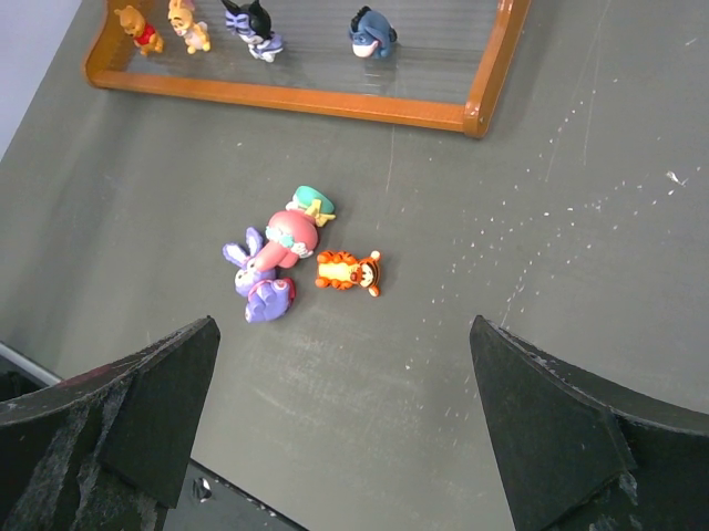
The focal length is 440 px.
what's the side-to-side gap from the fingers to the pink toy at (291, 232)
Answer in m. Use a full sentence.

Taken left-right from the claw, the pink toy at (291, 232) is located 0.044 meters to the left.

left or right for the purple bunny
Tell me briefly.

The purple bunny is positioned to the gripper's left.

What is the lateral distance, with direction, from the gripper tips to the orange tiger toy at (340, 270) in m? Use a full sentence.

With respect to the gripper tips, the lateral displacement of the orange tiger toy at (340, 270) is 0.006 meters to the left.

